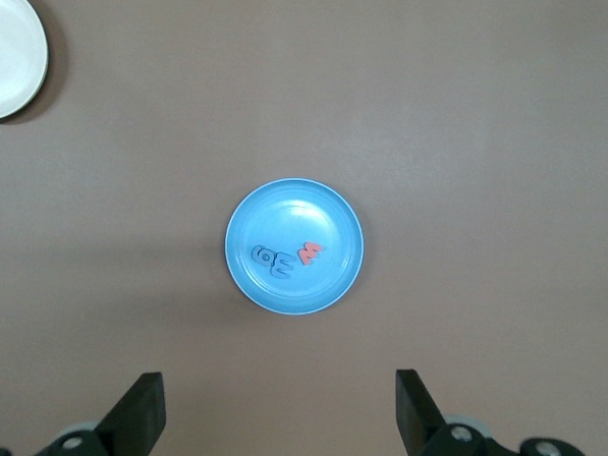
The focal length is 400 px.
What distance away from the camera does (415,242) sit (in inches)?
22.98

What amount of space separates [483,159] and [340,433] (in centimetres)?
47.0

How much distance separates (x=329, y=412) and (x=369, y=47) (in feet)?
1.806

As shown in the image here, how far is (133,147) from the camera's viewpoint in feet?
1.901

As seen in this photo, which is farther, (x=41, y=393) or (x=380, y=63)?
(x=41, y=393)

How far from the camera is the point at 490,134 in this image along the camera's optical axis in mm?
570

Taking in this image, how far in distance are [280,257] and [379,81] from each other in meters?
0.291

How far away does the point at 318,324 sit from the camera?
596mm

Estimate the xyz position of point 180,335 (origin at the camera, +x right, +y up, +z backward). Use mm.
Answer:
(-188, -164, -600)

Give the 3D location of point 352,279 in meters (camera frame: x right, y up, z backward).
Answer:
(0.070, -0.074, -0.566)

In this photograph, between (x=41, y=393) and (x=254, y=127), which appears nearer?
(x=254, y=127)

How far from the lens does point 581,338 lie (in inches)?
23.28

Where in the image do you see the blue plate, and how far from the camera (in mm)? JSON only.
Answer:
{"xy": [295, 205], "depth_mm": 572}

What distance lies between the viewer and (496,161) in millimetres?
573

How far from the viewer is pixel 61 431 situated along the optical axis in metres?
0.616

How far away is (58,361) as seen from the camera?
0.607 meters

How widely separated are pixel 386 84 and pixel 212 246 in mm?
347
